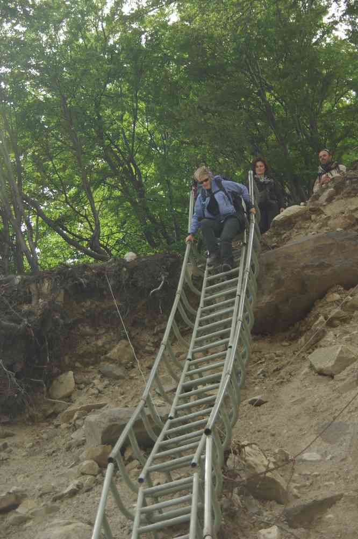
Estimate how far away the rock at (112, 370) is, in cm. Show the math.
Opposite edges: (99, 368), (125, 374)
Actual size: about 26.6 cm
Apparent size = sqrt((125 - 99)^2 + (374 - 368)^2) = 27 px
Focal length: about 1450 px
Distance = focal length * actual size / apparent size = 1450 * 26.6 / 27 = 1428.5 cm
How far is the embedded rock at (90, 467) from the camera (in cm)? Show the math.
Opposite edges: (77, 468), (100, 468)
Actual size: about 18.1 cm
Apparent size = 100 - 77 = 23 px
Distance = focal length * actual size / apparent size = 1450 * 18.1 / 23 = 1141.1 cm
